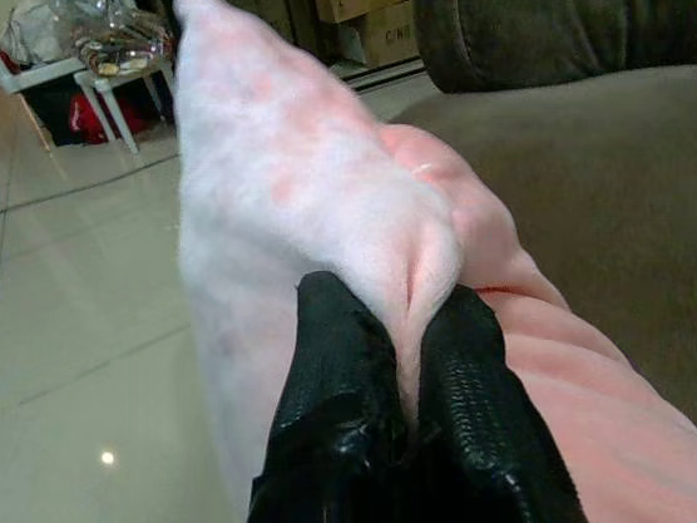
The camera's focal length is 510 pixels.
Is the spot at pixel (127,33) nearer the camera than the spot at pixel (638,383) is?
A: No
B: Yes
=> A: No
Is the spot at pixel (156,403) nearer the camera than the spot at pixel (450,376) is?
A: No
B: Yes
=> A: No
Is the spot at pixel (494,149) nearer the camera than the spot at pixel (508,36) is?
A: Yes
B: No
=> A: Yes
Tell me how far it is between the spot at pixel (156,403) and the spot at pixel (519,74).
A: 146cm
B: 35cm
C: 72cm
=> C: 72cm
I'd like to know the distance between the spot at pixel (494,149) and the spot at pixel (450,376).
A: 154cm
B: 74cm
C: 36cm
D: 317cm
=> C: 36cm
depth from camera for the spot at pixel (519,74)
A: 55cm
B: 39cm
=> A: 55cm
